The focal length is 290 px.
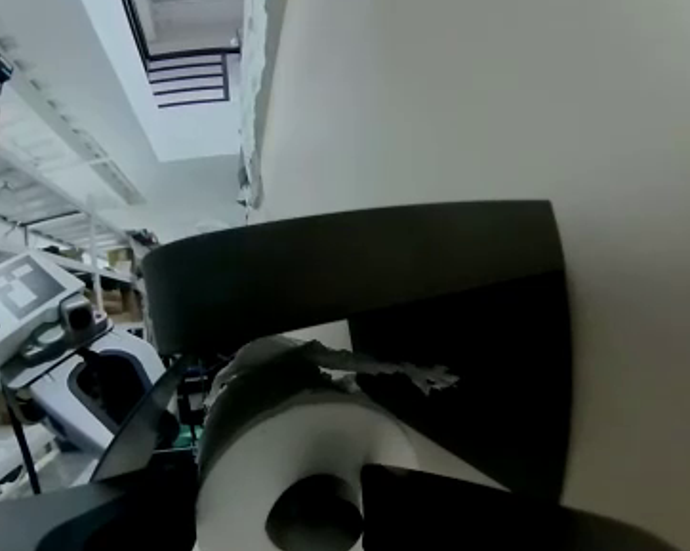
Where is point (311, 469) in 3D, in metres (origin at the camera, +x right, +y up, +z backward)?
(-0.008, -0.060, -0.076)

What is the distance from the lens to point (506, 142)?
9.2 centimetres

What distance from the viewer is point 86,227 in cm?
177.6

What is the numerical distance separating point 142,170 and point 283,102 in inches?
123.08

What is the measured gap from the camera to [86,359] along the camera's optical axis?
15.6 cm

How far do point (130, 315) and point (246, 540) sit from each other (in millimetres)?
2801

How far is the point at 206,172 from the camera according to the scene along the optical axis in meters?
2.77

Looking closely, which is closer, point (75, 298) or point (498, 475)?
point (498, 475)

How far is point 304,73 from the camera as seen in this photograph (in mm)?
287

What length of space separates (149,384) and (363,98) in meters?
0.25

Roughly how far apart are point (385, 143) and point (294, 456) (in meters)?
0.16

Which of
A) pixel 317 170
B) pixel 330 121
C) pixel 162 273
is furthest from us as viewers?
pixel 317 170

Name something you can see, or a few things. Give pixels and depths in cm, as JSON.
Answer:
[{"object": "holder", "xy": [351, 265], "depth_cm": 4.9}]

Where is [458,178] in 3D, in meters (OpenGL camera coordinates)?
(0.046, 0.039, -0.116)

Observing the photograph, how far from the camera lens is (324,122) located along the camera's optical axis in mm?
252

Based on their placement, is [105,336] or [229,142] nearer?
[105,336]

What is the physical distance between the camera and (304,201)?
35.5 centimetres

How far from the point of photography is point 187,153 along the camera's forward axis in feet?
8.02
